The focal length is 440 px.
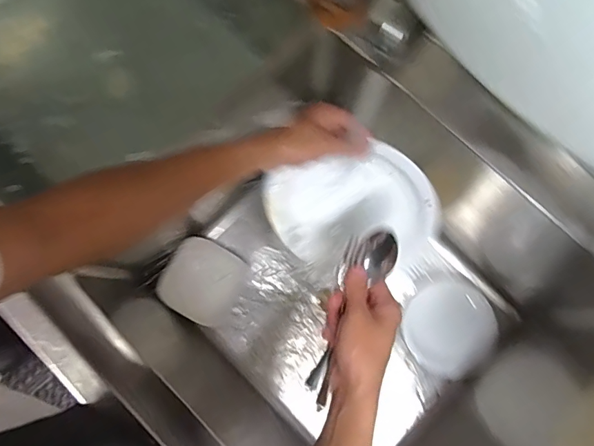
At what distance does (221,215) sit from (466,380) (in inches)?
24.07

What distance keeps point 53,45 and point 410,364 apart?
3.098 ft

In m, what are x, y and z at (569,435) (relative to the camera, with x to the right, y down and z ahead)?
(0.325, 0.254, 0.519)

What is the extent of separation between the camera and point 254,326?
91.5 centimetres

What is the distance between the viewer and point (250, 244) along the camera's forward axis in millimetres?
925

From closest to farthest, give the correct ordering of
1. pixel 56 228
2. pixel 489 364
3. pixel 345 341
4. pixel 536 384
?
pixel 56 228, pixel 345 341, pixel 536 384, pixel 489 364

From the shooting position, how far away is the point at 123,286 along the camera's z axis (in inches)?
31.64

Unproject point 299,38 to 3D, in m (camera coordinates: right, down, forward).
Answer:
(0.004, -0.267, 0.631)

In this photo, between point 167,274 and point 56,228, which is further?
point 167,274

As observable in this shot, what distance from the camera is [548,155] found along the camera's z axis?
67.9 cm

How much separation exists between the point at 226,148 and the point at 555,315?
0.649 metres

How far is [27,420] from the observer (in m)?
0.287

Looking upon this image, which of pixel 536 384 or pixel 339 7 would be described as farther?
pixel 536 384

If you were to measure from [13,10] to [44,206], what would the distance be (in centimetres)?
66.1

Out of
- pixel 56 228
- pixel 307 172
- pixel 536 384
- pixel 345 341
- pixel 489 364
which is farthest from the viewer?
pixel 489 364

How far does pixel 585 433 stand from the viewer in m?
0.498

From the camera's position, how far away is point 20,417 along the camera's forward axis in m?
0.281

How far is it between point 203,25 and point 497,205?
2.150ft

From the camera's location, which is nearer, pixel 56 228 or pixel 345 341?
pixel 56 228

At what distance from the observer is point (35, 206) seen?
36.0cm

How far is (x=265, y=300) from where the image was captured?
3.034ft

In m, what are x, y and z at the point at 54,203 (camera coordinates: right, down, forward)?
(-0.205, -0.017, 0.369)

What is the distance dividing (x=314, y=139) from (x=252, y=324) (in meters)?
0.528
